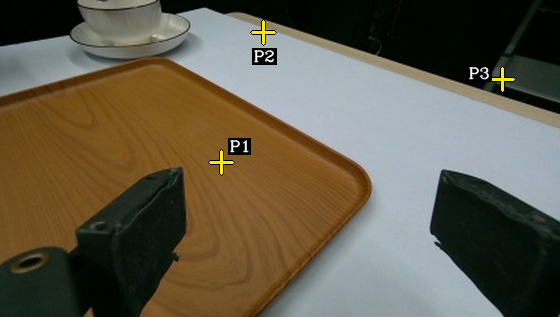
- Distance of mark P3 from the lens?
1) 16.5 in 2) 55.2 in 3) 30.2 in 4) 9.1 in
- 2
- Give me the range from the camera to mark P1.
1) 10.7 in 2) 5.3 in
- 1
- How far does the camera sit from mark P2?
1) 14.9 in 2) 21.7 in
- 2
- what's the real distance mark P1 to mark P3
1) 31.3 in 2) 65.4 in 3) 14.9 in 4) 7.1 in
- 2
